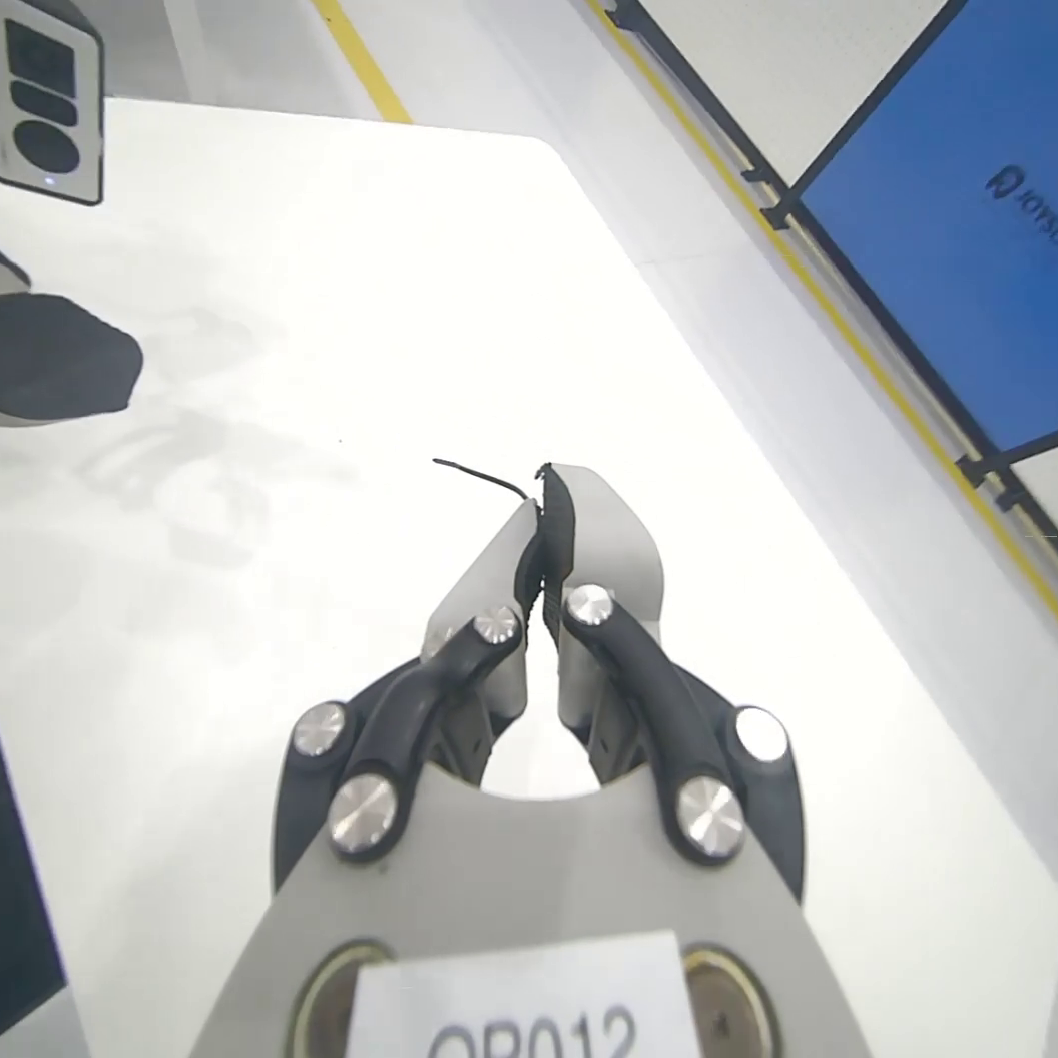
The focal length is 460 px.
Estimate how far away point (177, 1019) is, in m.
0.189
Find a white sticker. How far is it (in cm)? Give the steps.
Pixel: (612, 997)
Edges: (355, 994), (686, 994)
Apparent span = 686 − 355 = 331 px
Real span ≈ 3.3 cm
Distance from the camera = focal length × real span ÷ apparent span = 460 × 3.3 ÷ 331 = 4.6 cm
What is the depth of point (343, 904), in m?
0.050
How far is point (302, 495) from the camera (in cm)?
29.5
